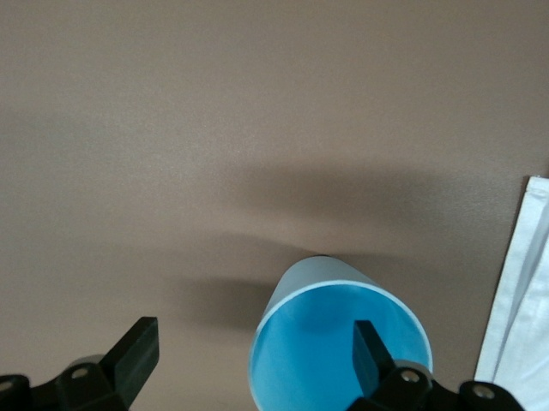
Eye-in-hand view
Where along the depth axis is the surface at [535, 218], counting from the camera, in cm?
20.7 cm from the camera.
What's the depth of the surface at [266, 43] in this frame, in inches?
The depth is 8.1 in.
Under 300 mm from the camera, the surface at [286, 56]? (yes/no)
yes
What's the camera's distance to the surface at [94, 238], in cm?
Depth: 22.2 cm.
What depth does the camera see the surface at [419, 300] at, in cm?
I'd say 21.8 cm.
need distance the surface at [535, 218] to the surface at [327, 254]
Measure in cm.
It's about 13.3 cm.
